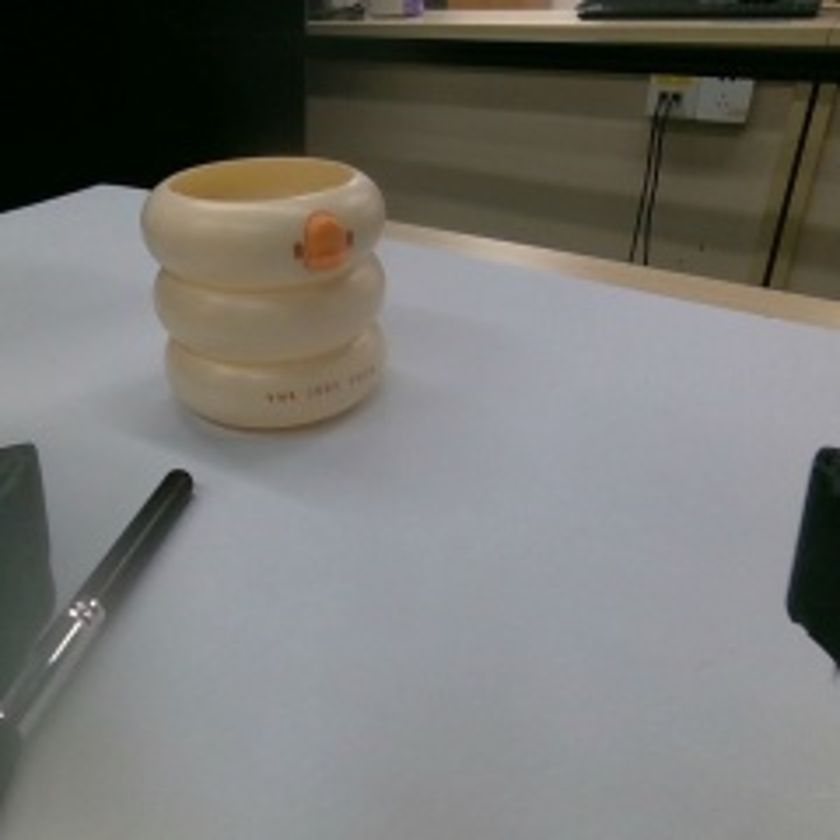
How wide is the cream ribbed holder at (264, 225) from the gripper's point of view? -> ~9.6 centimeters
